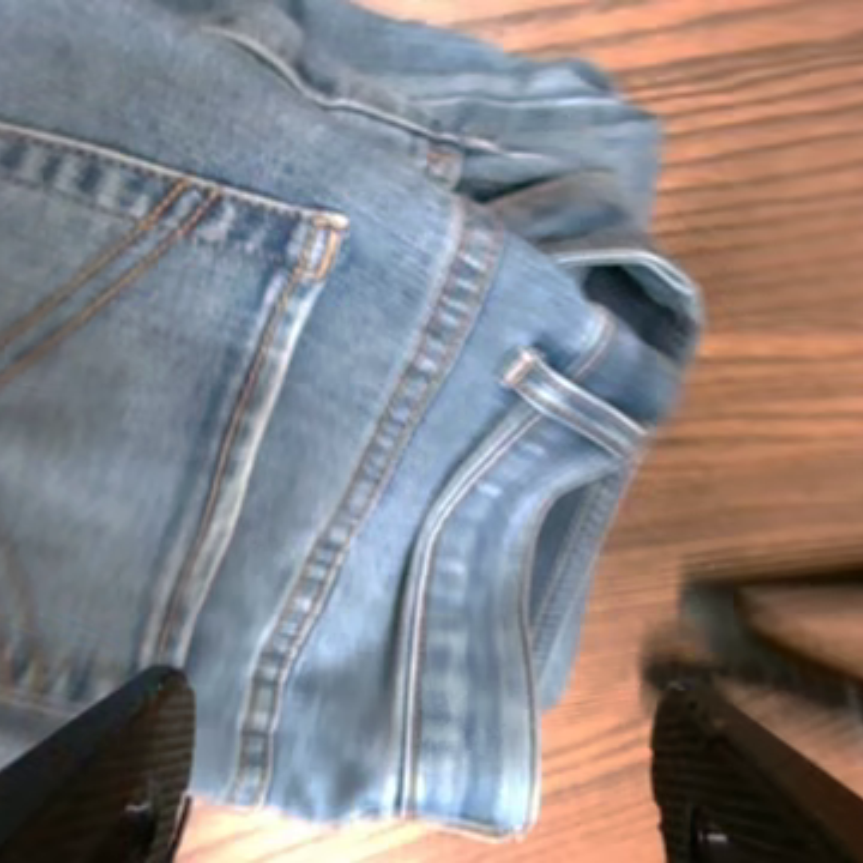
Query: one word, left or right: which side of the back pocket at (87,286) is the jeans at (274,312) on in the picture?
Result: right
Query: To reach the back pocket, does the gripper need to move down or up in the image?
Result: up
